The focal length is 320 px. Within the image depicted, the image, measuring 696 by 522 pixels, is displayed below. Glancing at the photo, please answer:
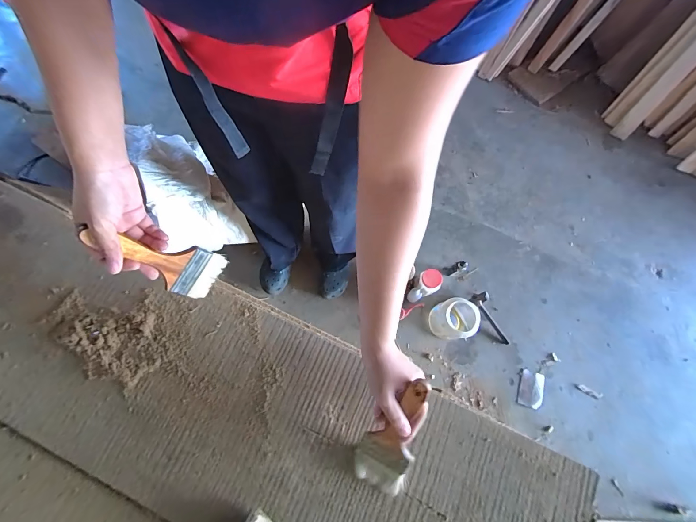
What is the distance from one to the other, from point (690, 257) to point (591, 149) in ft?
1.682

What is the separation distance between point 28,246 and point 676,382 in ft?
5.508

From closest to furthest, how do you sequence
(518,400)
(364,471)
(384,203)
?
(384,203), (364,471), (518,400)

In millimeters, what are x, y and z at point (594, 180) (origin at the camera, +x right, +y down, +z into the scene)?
(955, -313, 1254)

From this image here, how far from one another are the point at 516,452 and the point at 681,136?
4.785ft

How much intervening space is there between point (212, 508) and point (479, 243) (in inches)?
43.23

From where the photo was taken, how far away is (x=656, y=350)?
1035mm

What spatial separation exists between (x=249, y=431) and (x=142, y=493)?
0.517 feet

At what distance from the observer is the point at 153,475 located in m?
0.450

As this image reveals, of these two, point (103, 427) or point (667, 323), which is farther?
point (667, 323)

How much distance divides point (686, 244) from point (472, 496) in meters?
1.303

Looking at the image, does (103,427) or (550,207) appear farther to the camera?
(550,207)

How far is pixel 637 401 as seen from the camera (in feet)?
3.284

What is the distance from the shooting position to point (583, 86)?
1.372 meters

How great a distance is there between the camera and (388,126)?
0.848 ft

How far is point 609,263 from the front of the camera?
1.138 metres

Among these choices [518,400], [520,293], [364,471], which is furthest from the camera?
[520,293]

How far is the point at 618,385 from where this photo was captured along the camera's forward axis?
1.016 m

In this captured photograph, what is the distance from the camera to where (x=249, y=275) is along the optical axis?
44.31 inches

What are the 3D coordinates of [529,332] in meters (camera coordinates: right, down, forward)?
(0.611, 0.239, 1.088)

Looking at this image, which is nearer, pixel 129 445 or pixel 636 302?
pixel 129 445

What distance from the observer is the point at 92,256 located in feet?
1.790

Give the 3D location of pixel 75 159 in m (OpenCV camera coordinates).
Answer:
(-0.276, -0.103, 0.327)
